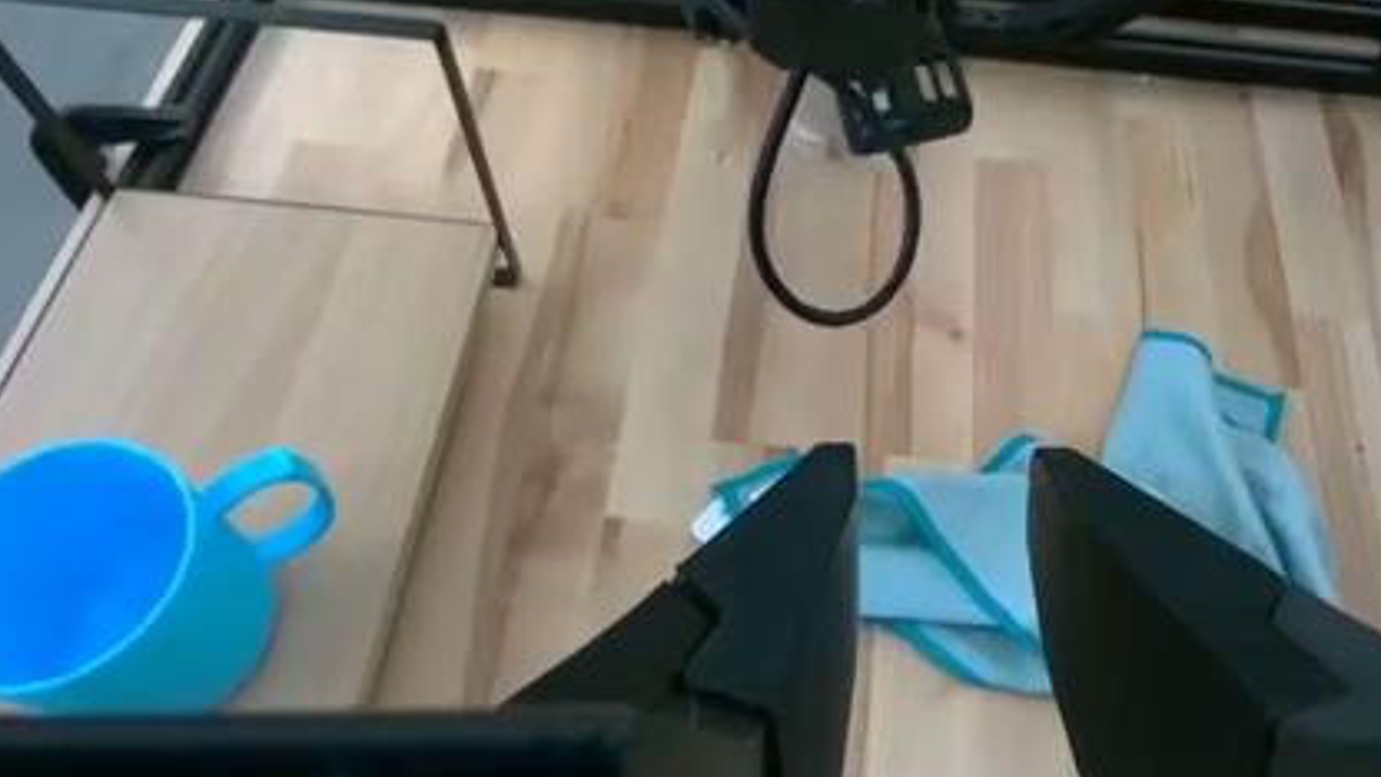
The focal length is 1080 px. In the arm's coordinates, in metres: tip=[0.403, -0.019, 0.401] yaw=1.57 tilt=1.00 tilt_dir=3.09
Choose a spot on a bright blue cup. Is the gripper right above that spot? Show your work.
Bright blue cup: at (91, 605)
Spot straight below the gripper: below the picture
Error right in the picture ≈ -0.281 m
Error up in the picture ≈ 0.106 m
Picture right, in the arm's axes = (cos(yaw), sin(yaw)) = (cos(1.57), sin(1.57)) = (0.001, 1.000)
Picture up, in the arm's axes = (-sin(yaw), cos(yaw)) = (-1.000, 0.001)
Move = error right × picture right + error up × picture up = -0.281 × (0.001, 1.000) + 0.106 × (-1.000, 0.001) = (-0.106, -0.281) m
Target = tip + move = (0.403, -0.019) + (-0.106, -0.281) = (0.297, -0.300) m
Length of the move = √((-0.106)² + (-0.281)²) = 0.300 m
Lined up (within 0.02 m)? 0.300 ≥ 0.02, so no
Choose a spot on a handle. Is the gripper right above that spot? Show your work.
Handle: at (277, 469)
Spot straight below the gripper: below the picture
Error right in the picture ≈ -0.205 m
Error up in the picture ≈ 0.142 m
Picture right, in the arm's axes = (cos(yaw), sin(yaw)) = (cos(1.57), sin(1.57)) = (0.001, 1.000)
Picture up, in the arm's axes = (-sin(yaw), cos(yaw)) = (-1.000, 0.001)
Move = error right × picture right + error up × picture up = -0.205 × (0.001, 1.000) + 0.142 × (-1.000, 0.001) = (-0.142, -0.205) m
Target = tip + move = (0.403, -0.019) + (-0.142, -0.205) = (0.261, -0.224) m
Length of the move = √((-0.142)² + (-0.205)²) = 0.249 m
Lined up (within 0.02 m)? 0.249 ≥ 0.02, so no
